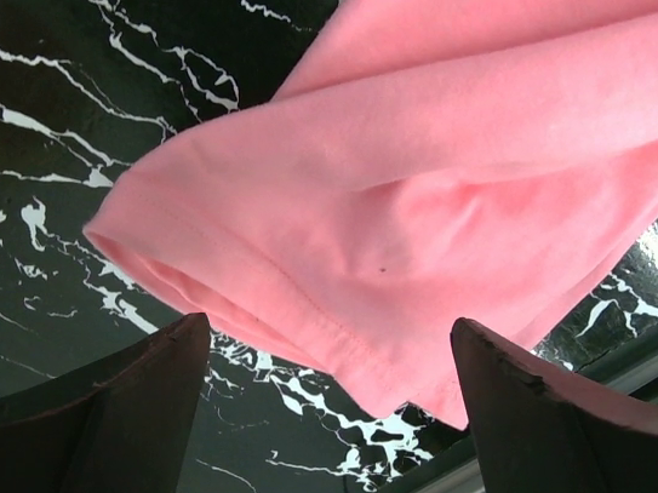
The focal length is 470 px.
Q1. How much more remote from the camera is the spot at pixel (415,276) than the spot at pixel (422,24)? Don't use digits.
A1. three centimetres

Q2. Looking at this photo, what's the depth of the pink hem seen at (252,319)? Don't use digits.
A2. twenty centimetres

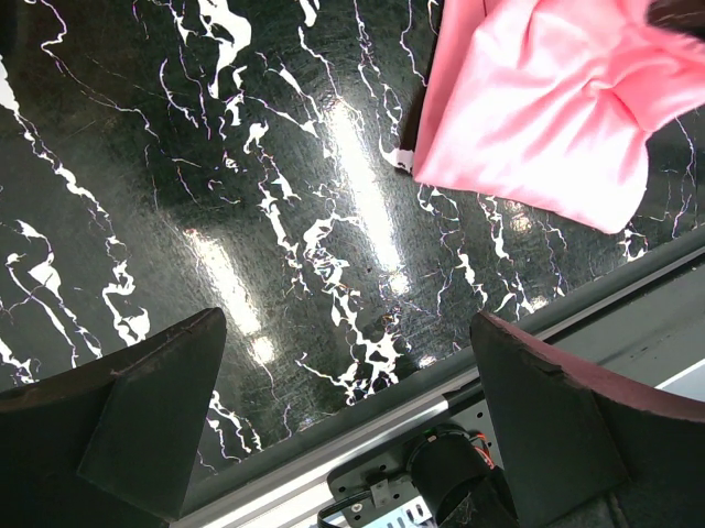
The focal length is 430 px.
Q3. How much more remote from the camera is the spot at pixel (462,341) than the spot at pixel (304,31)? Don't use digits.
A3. eleven centimetres

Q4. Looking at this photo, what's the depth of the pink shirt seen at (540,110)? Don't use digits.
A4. thirty centimetres

